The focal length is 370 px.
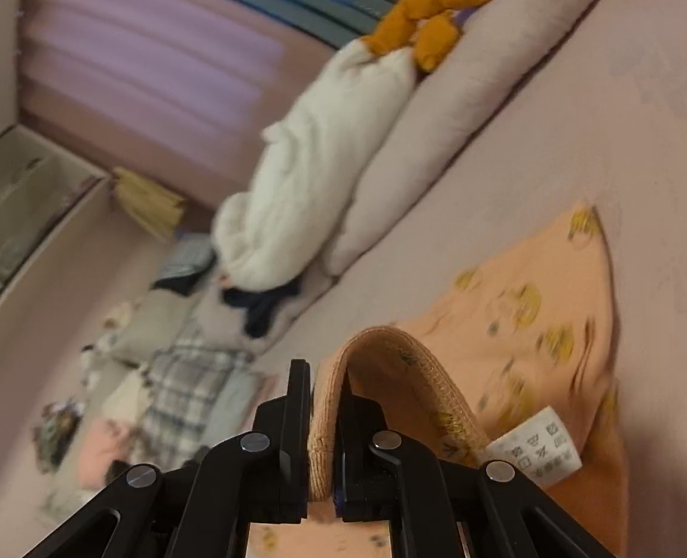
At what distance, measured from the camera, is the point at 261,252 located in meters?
0.621

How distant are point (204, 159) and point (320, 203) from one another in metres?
1.163

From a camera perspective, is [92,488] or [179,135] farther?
[179,135]

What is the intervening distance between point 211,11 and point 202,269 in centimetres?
105.5

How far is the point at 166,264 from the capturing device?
1.480m

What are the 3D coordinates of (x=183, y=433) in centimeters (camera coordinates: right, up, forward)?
(-42.7, -42.1, 86.5)

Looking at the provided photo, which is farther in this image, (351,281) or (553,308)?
(351,281)

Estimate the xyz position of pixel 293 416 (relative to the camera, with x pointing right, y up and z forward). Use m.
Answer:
(-0.012, -0.035, 0.089)

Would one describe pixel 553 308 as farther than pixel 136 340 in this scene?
No

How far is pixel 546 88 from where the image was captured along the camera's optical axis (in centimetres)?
27.7

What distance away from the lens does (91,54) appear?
116.6 cm

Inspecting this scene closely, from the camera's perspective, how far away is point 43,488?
2.877ft

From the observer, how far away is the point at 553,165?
0.773 feet

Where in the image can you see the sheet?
(674, 176)

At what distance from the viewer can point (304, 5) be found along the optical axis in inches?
39.52

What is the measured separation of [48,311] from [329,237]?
1.501 metres

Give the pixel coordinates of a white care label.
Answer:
[537, 448]

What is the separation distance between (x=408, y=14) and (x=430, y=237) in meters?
0.376

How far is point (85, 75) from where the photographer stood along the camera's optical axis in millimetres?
1231
